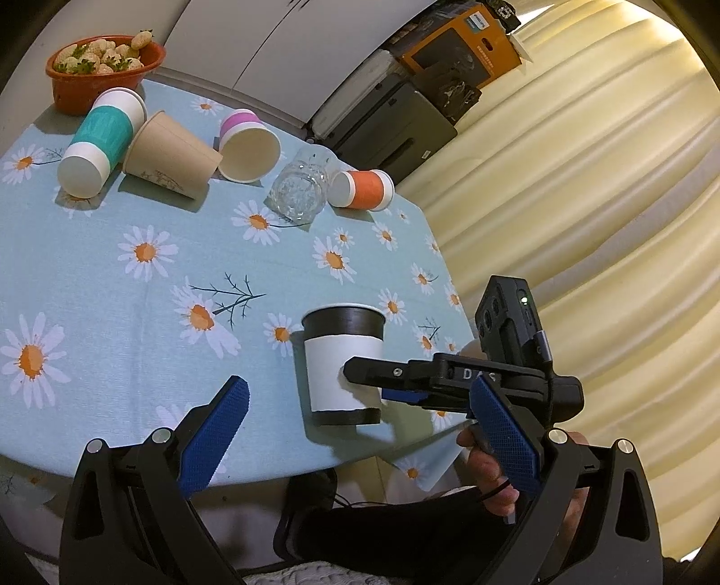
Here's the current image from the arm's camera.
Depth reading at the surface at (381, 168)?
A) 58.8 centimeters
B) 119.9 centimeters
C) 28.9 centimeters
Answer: B
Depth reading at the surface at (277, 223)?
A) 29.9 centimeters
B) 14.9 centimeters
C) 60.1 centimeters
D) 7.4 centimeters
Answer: A
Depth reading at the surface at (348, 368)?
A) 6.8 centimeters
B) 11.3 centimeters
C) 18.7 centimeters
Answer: C
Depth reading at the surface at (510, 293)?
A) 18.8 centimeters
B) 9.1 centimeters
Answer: A
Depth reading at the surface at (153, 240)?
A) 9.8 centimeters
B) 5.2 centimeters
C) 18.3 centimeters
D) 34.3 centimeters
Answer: C
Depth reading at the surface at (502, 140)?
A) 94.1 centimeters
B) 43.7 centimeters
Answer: A
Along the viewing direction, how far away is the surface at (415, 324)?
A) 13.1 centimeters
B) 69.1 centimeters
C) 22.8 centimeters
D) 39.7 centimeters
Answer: D
